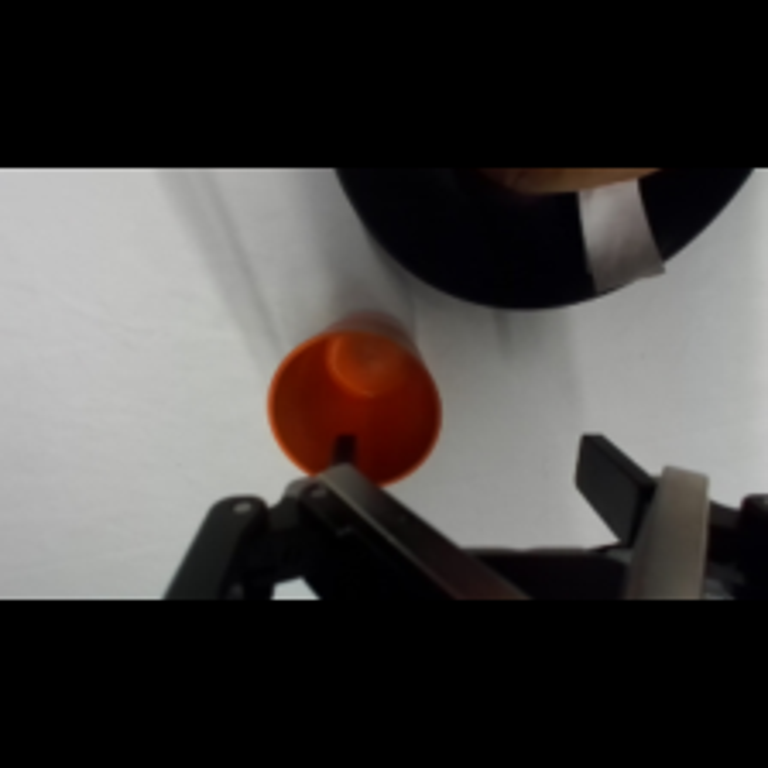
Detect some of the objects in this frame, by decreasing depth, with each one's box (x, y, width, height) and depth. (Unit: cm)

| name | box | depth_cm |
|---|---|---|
| orange plastic cup | [267, 315, 175, 172] | 26.3 |
| black round base | [339, 168, 415, 141] | 20.9 |

